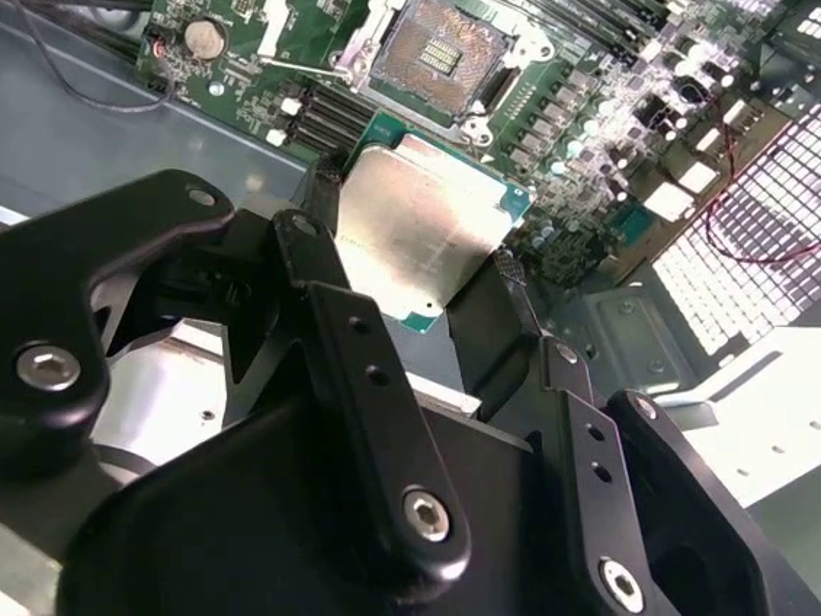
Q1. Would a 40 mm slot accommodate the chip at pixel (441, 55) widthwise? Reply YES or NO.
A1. NO

